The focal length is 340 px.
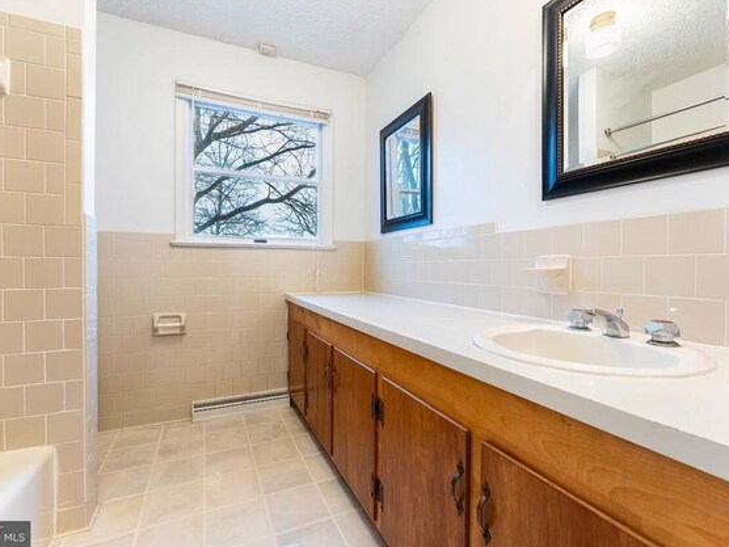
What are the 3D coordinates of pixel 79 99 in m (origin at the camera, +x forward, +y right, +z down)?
(1.32, -1.13, -0.69)

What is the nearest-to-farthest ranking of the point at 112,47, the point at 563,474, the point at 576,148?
the point at 563,474 < the point at 576,148 < the point at 112,47

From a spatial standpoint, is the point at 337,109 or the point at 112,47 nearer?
the point at 112,47

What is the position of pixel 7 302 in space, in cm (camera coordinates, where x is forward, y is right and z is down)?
(124, -134, 11)

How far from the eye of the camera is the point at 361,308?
166cm

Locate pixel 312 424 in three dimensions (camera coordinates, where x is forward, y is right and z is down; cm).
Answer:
(194, -30, 86)

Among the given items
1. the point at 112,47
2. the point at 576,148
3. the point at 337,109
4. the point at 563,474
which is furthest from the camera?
the point at 337,109

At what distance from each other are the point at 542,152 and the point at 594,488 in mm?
1172

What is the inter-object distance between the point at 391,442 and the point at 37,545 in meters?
1.29

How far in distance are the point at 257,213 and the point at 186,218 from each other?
0.48 m

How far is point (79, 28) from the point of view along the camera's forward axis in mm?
1320

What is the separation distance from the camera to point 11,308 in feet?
4.09

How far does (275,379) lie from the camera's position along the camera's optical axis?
2.50 meters

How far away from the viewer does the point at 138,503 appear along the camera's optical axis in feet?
4.83

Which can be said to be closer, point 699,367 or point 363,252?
point 699,367

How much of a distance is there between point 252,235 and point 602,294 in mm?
2148

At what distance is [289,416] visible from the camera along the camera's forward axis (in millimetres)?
2339

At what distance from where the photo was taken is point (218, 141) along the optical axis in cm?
240

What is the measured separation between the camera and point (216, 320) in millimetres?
2333

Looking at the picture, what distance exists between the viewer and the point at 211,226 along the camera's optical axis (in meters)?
2.38

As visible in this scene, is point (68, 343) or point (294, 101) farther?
point (294, 101)

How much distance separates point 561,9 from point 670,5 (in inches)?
14.1

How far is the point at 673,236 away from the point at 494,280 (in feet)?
2.11
